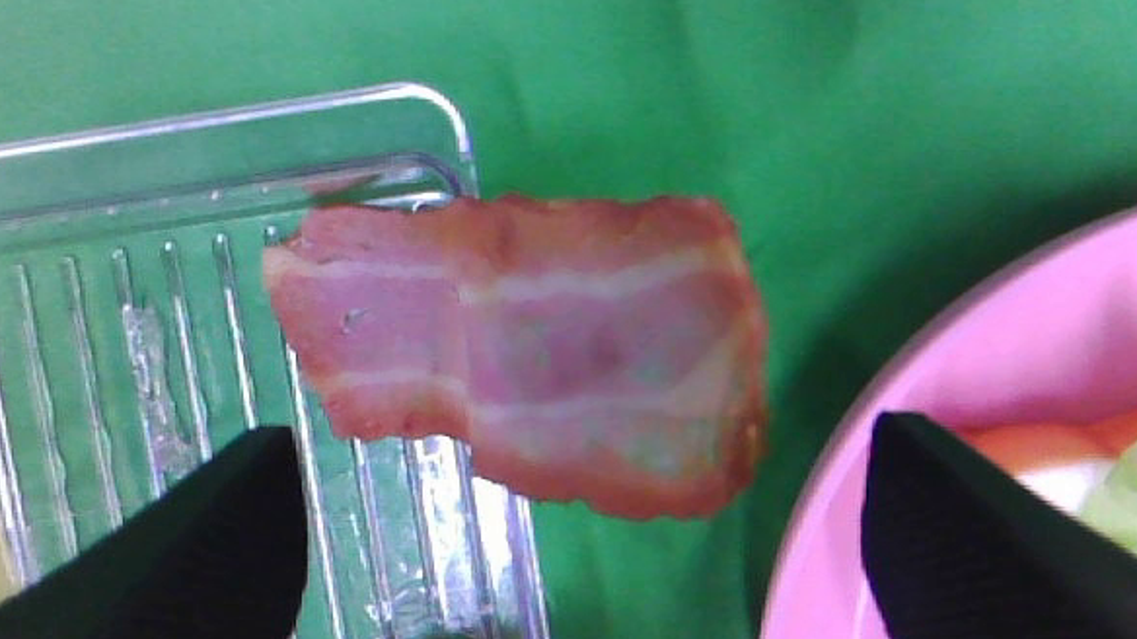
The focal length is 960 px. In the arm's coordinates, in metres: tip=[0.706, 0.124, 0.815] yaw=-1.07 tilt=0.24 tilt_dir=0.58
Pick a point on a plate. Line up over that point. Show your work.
Plate: pixel (1085, 330)
Spot straight below the gripper: (577, 464)
Error right in the picture ≈ 0.102 m
Error up in the picture ≈ 0.006 m
Picture right, in the arm's axes = (cos(yaw), sin(yaw)) = (cos(-1.07), sin(-1.07)) = (0.480, -0.877)
Picture up, in the arm's axes = (-sin(yaw), cos(yaw)) = (0.877, 0.480)
Move = error right × picture right + error up × picture up = 0.102 × (0.480, -0.877) + 0.006 × (0.877, 0.480) = (0.054, -0.087) m
Target = tip + move = (0.706, 0.124) + (0.054, -0.087) = (0.760, 0.037) m
Distance to move = √(0.054² + (-0.087)²) = 0.102 m
Lined up before moving (within 0.02 m)? 0.102 ≥ 0.02, so no
